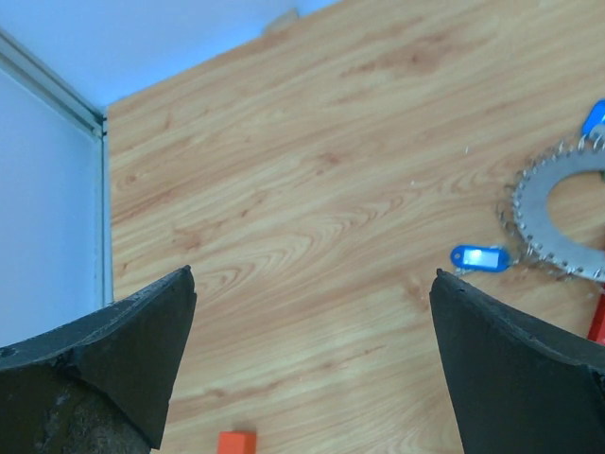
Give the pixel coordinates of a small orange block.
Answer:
(236,443)

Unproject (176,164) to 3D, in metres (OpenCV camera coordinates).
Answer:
(-0.162, -0.081, 0.531)

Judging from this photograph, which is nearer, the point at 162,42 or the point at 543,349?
the point at 543,349

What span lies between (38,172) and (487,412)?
0.583 metres

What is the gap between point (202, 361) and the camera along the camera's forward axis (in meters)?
0.411

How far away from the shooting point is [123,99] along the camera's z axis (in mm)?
620

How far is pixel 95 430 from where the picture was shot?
0.083m

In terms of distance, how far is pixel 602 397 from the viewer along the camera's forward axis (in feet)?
0.197

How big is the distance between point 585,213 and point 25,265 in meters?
0.572

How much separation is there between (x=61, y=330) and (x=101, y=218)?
1.696ft

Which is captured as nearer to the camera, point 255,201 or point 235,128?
point 255,201

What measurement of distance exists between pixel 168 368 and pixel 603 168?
1.289ft

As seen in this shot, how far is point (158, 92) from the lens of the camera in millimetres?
600

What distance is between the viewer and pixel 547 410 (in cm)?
7.4

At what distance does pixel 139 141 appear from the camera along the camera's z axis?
570 millimetres

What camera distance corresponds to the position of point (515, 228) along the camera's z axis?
352mm

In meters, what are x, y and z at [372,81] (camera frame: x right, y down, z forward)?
(0.084, -0.173, 0.485)

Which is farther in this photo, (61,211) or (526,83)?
(61,211)
